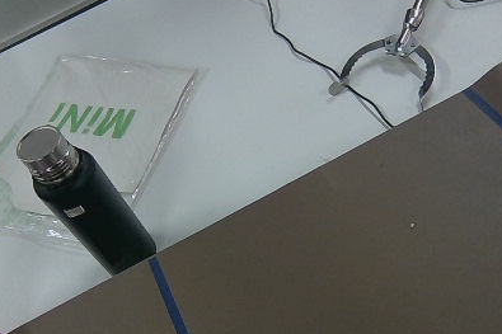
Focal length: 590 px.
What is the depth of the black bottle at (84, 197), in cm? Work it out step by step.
True size ≈ 6.5 cm
Edge pixels: (58, 217), (108, 180)
Apparent size = √((108 − 58)² + (217 − 180)²) = 62 px
Distance = focal length × true size / apparent size = 590 × 6.5 / 62 = 61.9 cm
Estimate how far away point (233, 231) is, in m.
0.634
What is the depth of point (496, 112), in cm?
64.5
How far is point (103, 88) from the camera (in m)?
0.986
